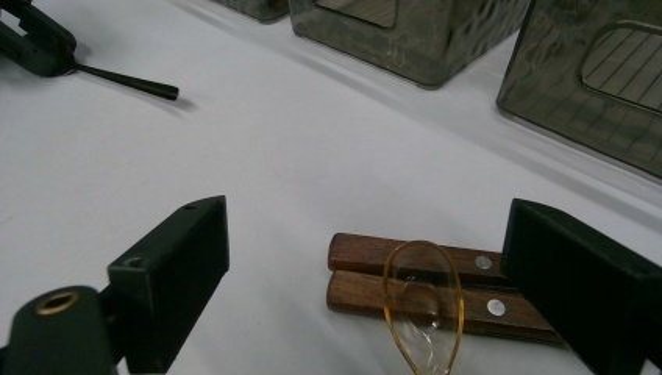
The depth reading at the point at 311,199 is 17.4 cm.
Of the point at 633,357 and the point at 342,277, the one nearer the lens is the point at 633,357.
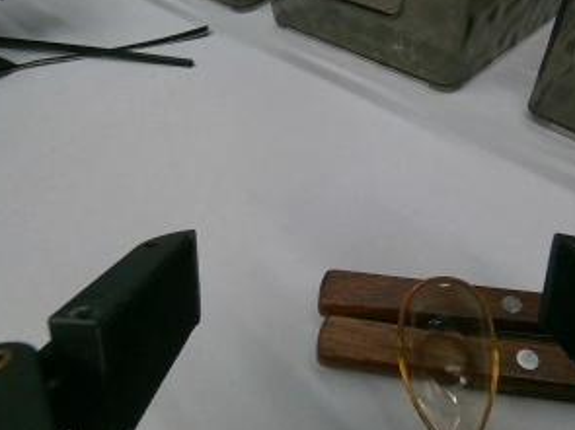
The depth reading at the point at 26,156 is 24.2 cm.
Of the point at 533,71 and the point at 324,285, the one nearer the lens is the point at 324,285.
